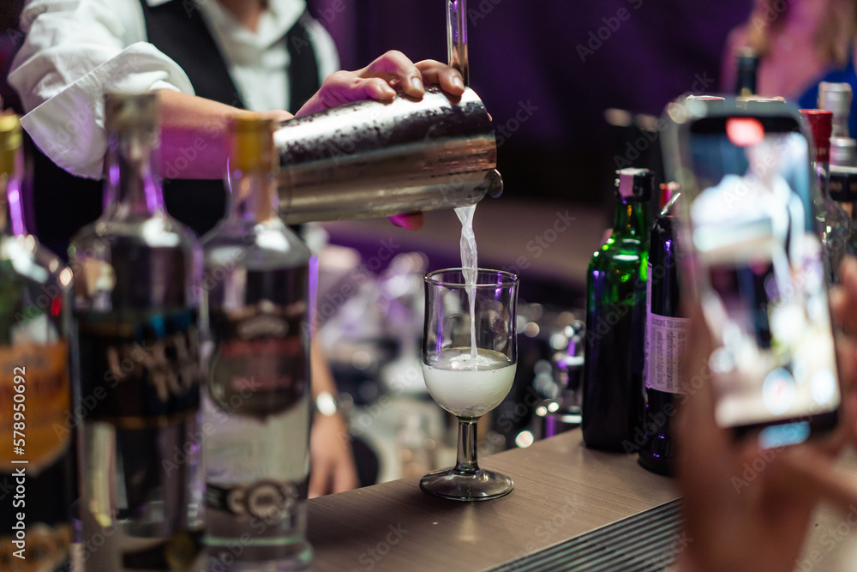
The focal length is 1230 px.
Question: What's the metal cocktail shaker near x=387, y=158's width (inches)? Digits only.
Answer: 3.1

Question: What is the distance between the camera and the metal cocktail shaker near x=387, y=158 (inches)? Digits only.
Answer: 33.7

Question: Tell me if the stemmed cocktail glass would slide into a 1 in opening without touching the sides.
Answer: No.

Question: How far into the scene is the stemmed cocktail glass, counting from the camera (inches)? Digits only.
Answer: 35.7

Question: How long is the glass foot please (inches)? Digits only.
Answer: 2.8

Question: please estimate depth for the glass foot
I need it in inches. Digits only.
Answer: 36.1

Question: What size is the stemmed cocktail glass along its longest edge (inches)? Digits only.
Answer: 6.8

